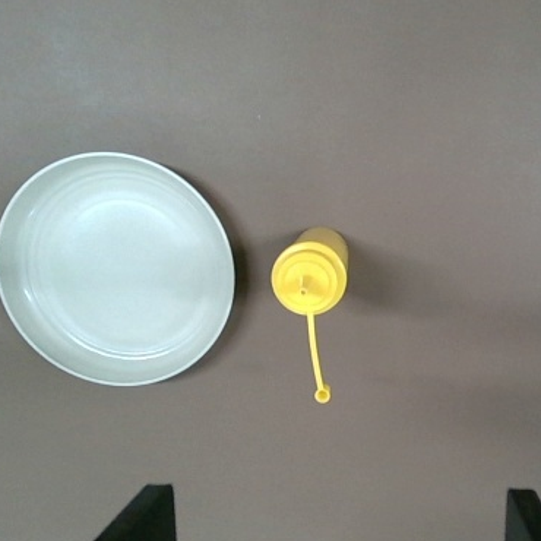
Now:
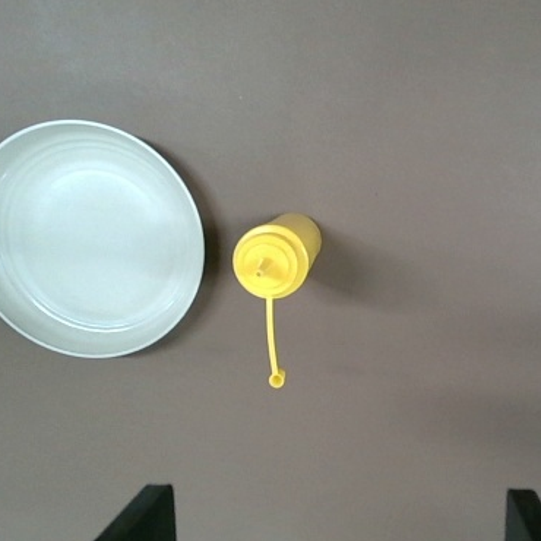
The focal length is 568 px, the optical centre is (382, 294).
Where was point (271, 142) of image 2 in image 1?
[292, 159]
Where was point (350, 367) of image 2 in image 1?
[385, 376]
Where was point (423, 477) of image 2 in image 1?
[464, 479]
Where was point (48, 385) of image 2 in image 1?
[88, 415]
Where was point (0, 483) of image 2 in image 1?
[46, 515]
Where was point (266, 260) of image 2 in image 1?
[307, 278]
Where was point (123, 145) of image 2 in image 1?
[147, 173]
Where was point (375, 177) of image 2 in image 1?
[397, 186]
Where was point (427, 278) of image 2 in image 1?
[456, 281]
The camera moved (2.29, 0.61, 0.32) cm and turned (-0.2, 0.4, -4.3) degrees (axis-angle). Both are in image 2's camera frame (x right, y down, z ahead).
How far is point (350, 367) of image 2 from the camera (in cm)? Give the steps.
In image 1: (385, 376)
Lens distortion: small
Corrected for the turn = (385, 376) rotated by (0.2, -0.4, 4.3) degrees = (375, 374)
Parallax in x = 375 - 350 = 25 px
Pixels from centre = 375 - 382 = -7 px
Depth = (focal length * move right - pixels from centre * move ahead) / parallax = (568 * 2.29 - (-7) * 0.32) / 25 = (1300.72 - (-2.24)) / 25 = 1302.96 / 25 = 52.1 cm
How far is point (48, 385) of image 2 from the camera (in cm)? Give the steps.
In image 1: (88, 415)
Lens distortion: small
Corrected for the turn = (88, 415) rotated by (0.2, -0.4, 4.3) degrees = (75, 391)
Parallax in x = 75 - 48 = 27 px
Pixels from centre = 75 - 382 = -307 px
Depth = (focal length * move right - pixels from centre * move ahead) / parallax = (568 * 2.29 - (-307) * 0.32) / 27 = (1300.72 - (-98.24)) / 27 = 1398.96 / 27 = 51.8 cm
